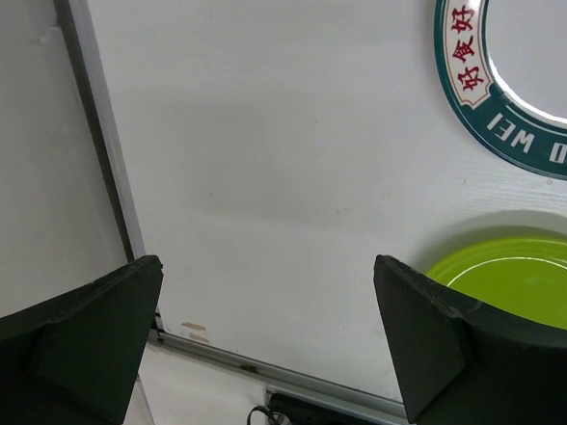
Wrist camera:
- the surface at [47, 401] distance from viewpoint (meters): 0.076
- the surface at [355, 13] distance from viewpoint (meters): 0.224
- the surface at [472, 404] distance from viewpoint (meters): 0.072
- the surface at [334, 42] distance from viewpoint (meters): 0.237
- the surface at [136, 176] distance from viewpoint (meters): 0.347
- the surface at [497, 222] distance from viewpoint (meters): 0.257
